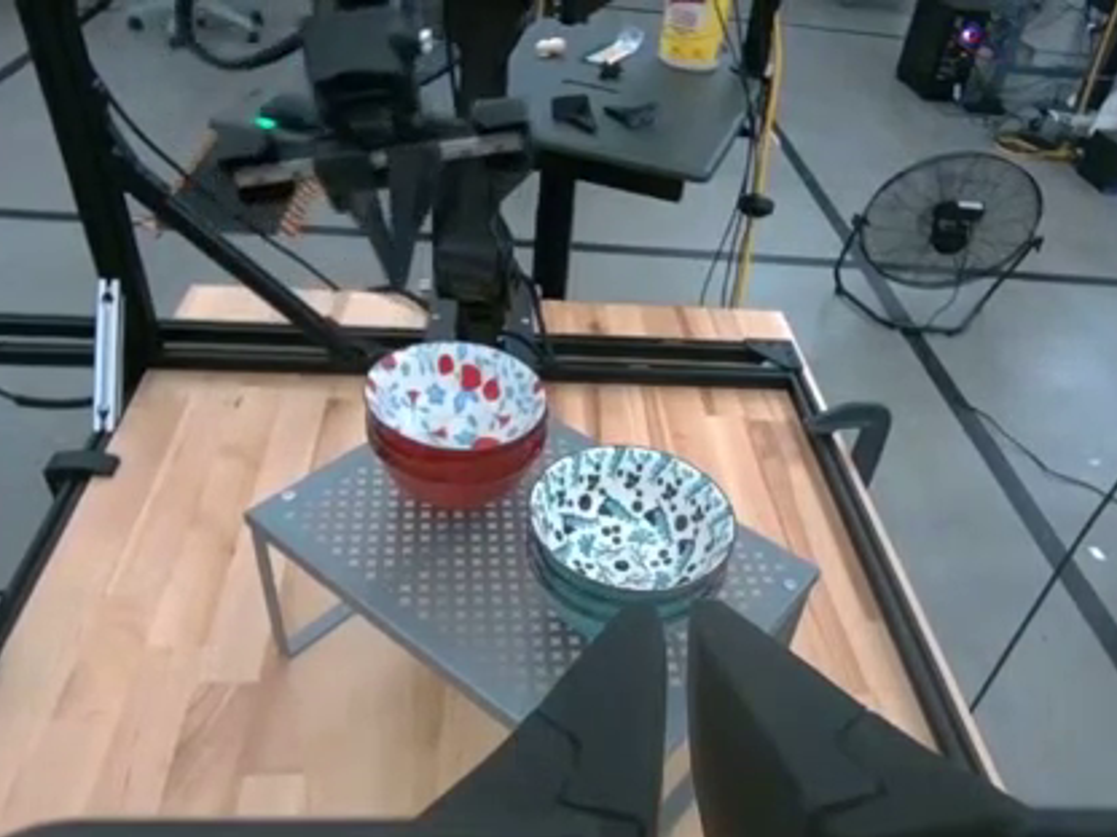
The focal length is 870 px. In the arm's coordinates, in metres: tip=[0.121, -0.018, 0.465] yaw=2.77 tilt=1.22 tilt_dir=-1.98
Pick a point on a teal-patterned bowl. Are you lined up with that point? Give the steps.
Teal-patterned bowl: at (632, 511)
Spot straight below the gripper: below the picture
Offset right in the picture ≈ 0.034 m
Offset up in the picture ≈ 0.301 m
Picture right, in the arm's axes = (cos(yaw), sin(yaw)) = (cos(2.77), sin(2.77)) = (-0.932, 0.363)
Picture up, in the arm's axes = (-sin(yaw), cos(yaw)) = (-0.363, -0.932)
Move = offset right × picture right + offset up × picture up = 0.034 × (-0.932, 0.363) + 0.301 × (-0.363, -0.932) = (-0.141, -0.268) m
Target = tip + move = (0.121, -0.018) + (-0.141, -0.268) = (-0.020, -0.286) m
Length of the move = √((-0.141)² + (-0.268)²) = 0.303 m
Lined up (within 0.02 m)? 0.303 ≥ 0.02, so no
